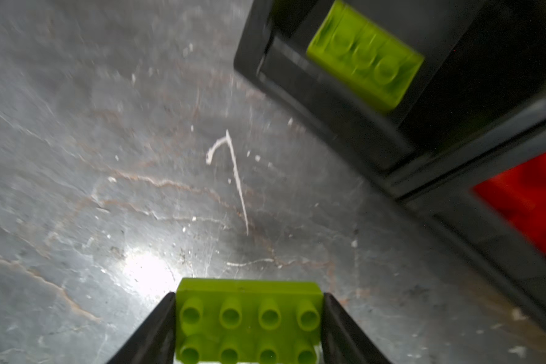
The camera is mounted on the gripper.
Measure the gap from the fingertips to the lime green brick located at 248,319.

roughly 0.4 in

